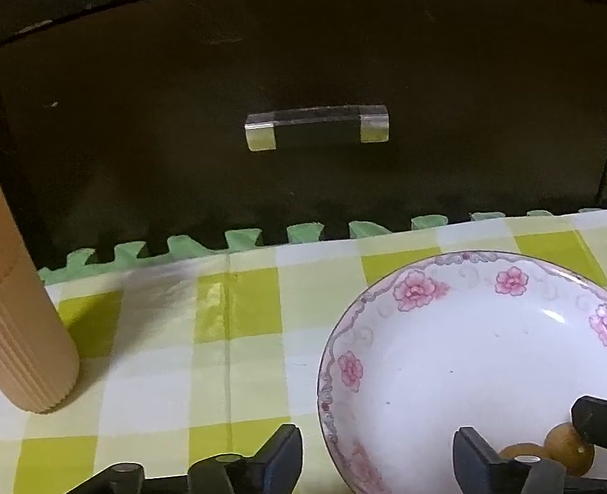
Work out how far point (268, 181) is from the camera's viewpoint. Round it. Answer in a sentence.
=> It's 33 cm away.
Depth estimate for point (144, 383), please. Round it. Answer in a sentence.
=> That's 26 cm.
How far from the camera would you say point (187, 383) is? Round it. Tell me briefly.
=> 26 cm from the camera.
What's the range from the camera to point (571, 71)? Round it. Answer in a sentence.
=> Its depth is about 28 cm.
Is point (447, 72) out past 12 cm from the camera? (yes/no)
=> Yes
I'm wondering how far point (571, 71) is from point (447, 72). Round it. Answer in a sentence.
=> It comes to 9 cm.
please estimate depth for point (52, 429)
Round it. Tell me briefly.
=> Depth: 24 cm.
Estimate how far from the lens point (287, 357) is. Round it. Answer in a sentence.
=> It's 26 cm away.
